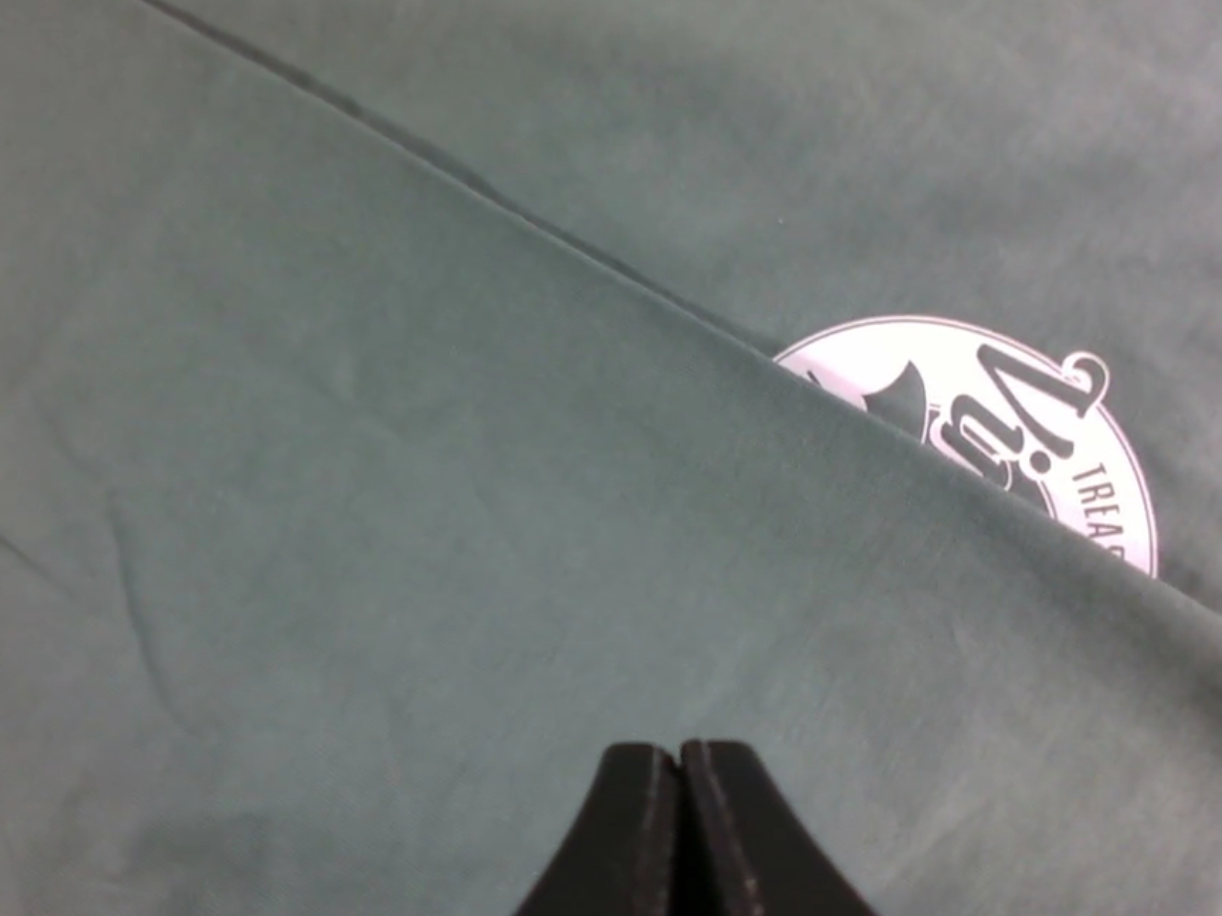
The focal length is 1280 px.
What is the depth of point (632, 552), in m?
0.224
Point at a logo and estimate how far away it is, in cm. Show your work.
Position in the image: (994, 404)
Edges: (965, 467), (1032, 348)
Span in pixels = sqrt((1032 - 965)^2 + (467 - 348)^2) = 137 px
Actual span: about 2.6 cm
Depth = focal length * actual span / span in pixels = 1280 * 2.6 / 137 = 24.3 cm
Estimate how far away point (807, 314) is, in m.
0.234
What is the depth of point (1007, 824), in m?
0.213
